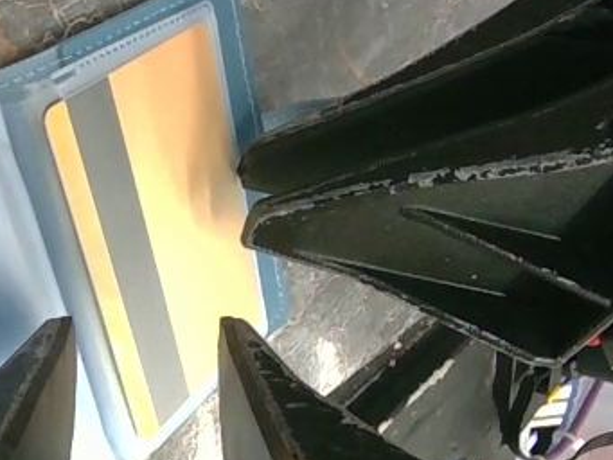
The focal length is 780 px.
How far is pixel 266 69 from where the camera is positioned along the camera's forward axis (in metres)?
0.211

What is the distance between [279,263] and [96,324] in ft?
0.245

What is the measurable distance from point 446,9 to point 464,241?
5.56 inches

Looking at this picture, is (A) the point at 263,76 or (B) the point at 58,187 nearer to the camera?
(B) the point at 58,187

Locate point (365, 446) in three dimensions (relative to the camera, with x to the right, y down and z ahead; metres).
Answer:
(0.006, 0.024, 0.089)

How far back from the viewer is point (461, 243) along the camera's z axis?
18.5 cm

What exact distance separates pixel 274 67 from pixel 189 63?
0.142ft

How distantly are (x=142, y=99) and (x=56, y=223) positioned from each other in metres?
0.034

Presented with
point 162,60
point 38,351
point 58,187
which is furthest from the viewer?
point 162,60

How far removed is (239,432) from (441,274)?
9.4 centimetres

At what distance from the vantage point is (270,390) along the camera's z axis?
0.105m

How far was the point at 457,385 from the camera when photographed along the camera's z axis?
1.241 ft

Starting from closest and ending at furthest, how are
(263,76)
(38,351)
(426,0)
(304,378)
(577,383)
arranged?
(38,351)
(263,76)
(304,378)
(426,0)
(577,383)

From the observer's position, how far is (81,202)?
154mm

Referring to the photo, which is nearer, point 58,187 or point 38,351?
point 38,351

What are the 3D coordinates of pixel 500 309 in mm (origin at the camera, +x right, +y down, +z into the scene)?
(45, 19, 196)

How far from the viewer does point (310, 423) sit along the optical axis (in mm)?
95

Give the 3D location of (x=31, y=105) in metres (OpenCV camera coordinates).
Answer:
(-0.052, -0.024, 0.140)

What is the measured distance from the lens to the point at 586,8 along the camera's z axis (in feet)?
0.574

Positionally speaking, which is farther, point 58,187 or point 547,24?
point 547,24

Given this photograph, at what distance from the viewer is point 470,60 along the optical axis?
18.1 centimetres

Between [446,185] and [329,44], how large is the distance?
0.266 feet

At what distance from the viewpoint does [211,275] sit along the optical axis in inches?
7.65
